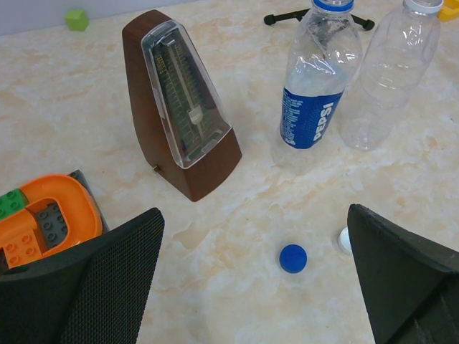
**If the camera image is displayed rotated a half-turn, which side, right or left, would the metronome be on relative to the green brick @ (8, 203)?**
Left.

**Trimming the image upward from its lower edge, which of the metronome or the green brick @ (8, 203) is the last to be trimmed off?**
The metronome.

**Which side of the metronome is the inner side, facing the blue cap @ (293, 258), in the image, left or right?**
Right.

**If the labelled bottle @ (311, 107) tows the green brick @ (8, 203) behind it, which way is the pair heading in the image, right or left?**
Right.

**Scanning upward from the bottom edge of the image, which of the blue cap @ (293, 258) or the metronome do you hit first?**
The blue cap.

